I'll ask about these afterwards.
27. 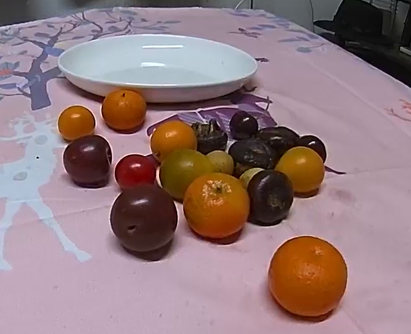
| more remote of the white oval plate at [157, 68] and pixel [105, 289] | white oval plate at [157, 68] |
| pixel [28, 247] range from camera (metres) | 0.23 |
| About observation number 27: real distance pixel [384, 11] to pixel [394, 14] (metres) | 0.05 |
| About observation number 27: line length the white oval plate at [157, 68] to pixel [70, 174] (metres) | 0.29 |
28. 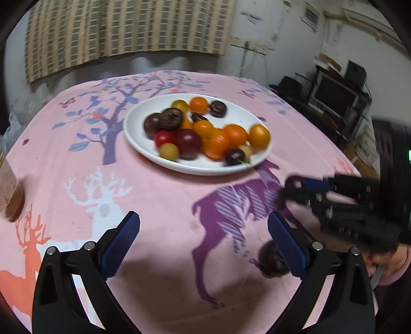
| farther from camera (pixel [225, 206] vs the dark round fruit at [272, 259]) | pixel [225, 206] |
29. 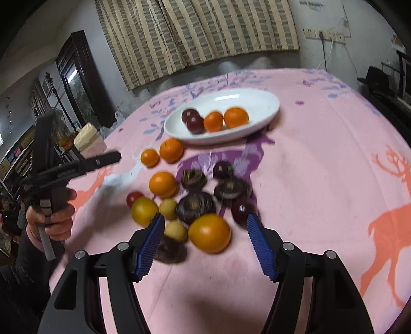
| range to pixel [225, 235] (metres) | 0.13 |
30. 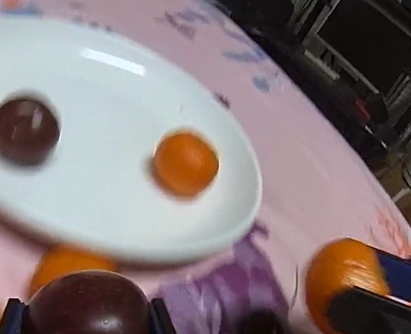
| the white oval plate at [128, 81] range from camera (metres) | 0.35 |
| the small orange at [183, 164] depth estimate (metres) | 0.26 |
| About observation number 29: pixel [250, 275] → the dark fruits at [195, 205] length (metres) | 0.09 |
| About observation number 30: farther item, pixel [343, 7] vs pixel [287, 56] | pixel [343, 7] |
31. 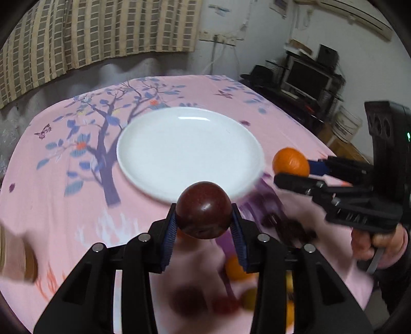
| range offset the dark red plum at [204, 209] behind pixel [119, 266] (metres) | 0.03 |
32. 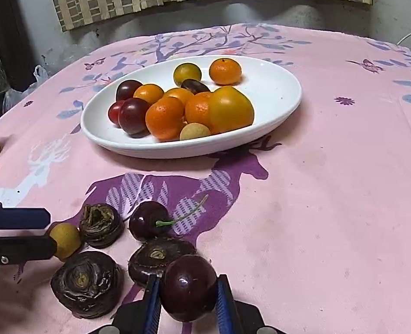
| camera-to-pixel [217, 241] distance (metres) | 0.17 |
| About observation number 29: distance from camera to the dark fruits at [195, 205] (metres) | 0.17 |
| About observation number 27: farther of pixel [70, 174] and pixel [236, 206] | pixel [70, 174] |
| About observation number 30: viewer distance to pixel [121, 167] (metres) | 0.27 |
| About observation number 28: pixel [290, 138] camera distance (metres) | 0.33 |
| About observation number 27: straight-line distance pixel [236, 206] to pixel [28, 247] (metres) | 0.14 |
